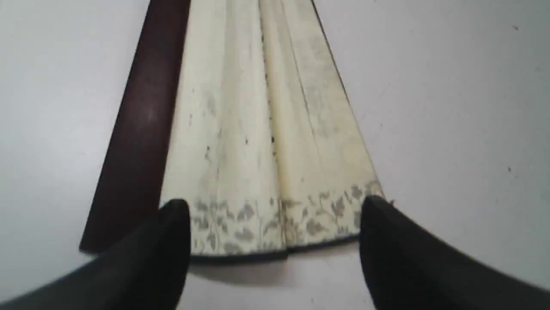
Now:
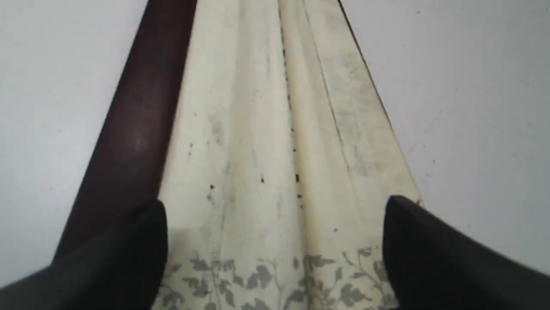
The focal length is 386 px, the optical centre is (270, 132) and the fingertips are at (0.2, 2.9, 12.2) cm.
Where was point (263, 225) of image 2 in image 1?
[247, 175]
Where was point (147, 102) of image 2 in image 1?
[155, 81]
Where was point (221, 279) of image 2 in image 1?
[218, 215]
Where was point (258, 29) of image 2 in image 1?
[241, 17]
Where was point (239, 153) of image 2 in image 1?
[228, 121]
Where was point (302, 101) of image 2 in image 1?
[277, 78]
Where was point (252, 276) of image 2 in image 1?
[241, 212]
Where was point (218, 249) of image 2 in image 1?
[214, 194]
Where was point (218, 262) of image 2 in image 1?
[215, 203]
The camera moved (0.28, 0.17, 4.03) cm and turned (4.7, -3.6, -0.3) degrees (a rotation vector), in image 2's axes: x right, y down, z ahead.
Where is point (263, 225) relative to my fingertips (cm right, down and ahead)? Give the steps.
Match in image 1: (247, 175)
Lens distortion: small
Without the rotation = (247, 175) rotated by (-4.7, 3.6, 0.3) degrees = (271, 207)
Shift in y = 207 - 225 = -18 px
Pixels from centre = 207 - 132 = 75 px
Depth = (focal length × move down - pixels from centre × move ahead) / shift = (386 × 0.17 - 75 × 4.03) / (-18) = (65.62 - 302.25) / (-18) = -236.63 / (-18) = 13.1 cm
Right of the camera = (x - centre x) × depth / focal length = (263 - 270) × 13.1 / 386 = -0.2 cm
Down from the camera = (y - centre y) × depth / focal length = (225 - 132) × 13.1 / 386 = 3.2 cm
Offset = (right, down, depth) - fingertips = (-0.2, 3.2, 13.1) - (0.2, 2.9, 12.2) = (-0.4, 0.3, 0.9) cm
Would the fingertips close on that exact spot? maybe
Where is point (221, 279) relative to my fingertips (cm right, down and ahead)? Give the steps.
Match in image 1: (218, 215)
Lens distortion: small
Without the rotation = (218, 215) rotated by (-4.7, 3.6, 0.3) degrees = (241, 248)
Shift in y = 248 - 279 = -31 px
Pixels from centre = 248 - 132 = 116 px
Depth = (focal length × move down - pixels from centre × move ahead) / shift = (386 × 0.17 - 116 × 4.03) / (-31) = (65.62 - 467.48) / (-31) = -401.86 / (-31) = 13.0 cm
Right of the camera = (x - centre x) × depth / focal length = (221 - 270) × 13.0 / 386 = -1.7 cm
Down from the camera = (y - centre y) × depth / focal length = (279 - 132) × 13.0 / 386 = 5.0 cm
Offset = (right, down, depth) - fingertips = (-1.7, 5.0, 13.0) - (0.2, 2.9, 12.2) = (-1.9, 2.1, 0.8) cm
Would the fingertips close on that exact spot? no
